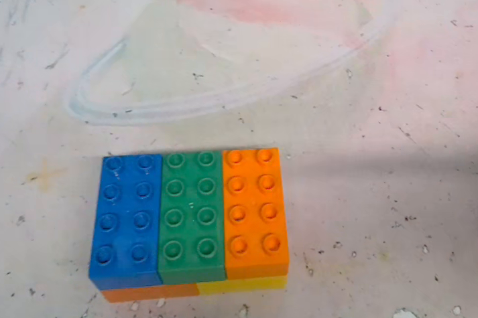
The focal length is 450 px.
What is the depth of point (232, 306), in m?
0.246
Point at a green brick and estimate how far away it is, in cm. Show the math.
Position in the image: (190, 244)
Endpoints: (189, 153), (191, 283)
Size in the image = sqrt((191 - 189)**2 + (283 - 153)**2) = 130 px
Actual size ~ 6.4 cm
Depth = focal length * actual size / size in the image = 450 * 6.4 / 130 = 22.2 cm
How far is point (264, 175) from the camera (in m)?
0.239
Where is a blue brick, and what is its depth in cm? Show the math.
Position in the image: (127, 213)
Endpoints: (124, 288), (125, 157)
Size in the image = sqrt((125 - 124)**2 + (288 - 157)**2) = 131 px
Actual size ~ 6.4 cm
Depth = focal length * actual size / size in the image = 450 * 6.4 / 131 = 22.0 cm
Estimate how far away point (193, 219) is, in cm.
22.9
